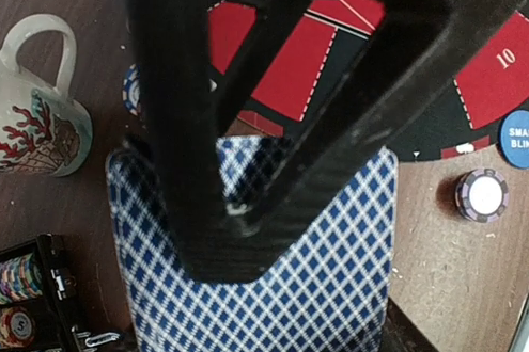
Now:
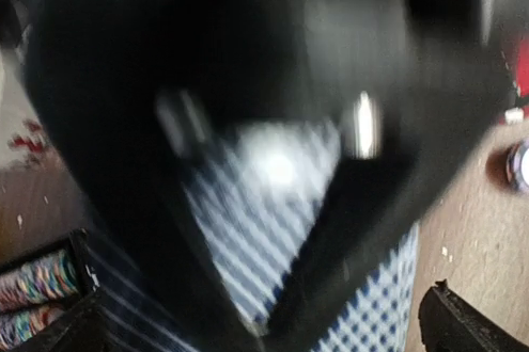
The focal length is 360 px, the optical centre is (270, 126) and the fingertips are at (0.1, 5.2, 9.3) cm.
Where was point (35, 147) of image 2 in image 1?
[11, 152]
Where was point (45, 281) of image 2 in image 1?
[10, 283]
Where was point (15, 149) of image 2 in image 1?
out of view
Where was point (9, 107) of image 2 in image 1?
out of view
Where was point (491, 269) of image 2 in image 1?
[438, 288]
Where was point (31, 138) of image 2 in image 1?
[9, 143]
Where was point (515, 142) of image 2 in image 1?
[464, 173]
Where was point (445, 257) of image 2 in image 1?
[395, 275]
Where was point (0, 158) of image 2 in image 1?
out of view
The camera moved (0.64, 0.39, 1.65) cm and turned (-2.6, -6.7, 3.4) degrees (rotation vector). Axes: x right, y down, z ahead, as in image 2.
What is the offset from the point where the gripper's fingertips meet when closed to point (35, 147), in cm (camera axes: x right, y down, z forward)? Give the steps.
Match in image 1: (11, 152)
Lens distortion: too large to triangulate
Depth by eye ~ 20.8 cm
Right of the camera ~ -15.9 cm
Down from the camera ~ 1.4 cm
From the fingertips = (right, down, depth) - fingertips = (-15.9, 1.4, 20.8) - (0.1, 5.2, 9.3) = (-16.0, -3.8, 11.5) cm
Between the fingers? no
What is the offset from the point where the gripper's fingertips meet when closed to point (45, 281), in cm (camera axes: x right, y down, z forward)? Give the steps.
Match in image 1: (10, 283)
Lens distortion: too large to triangulate
Depth by eye ~ 25.1 cm
Right of the camera ~ -19.5 cm
Down from the camera ~ 13.4 cm
From the fingertips = (right, down, depth) - fingertips = (-19.5, 13.4, 25.1) - (0.1, 5.2, 9.3) = (-19.6, 8.2, 15.8) cm
Between the fingers? no
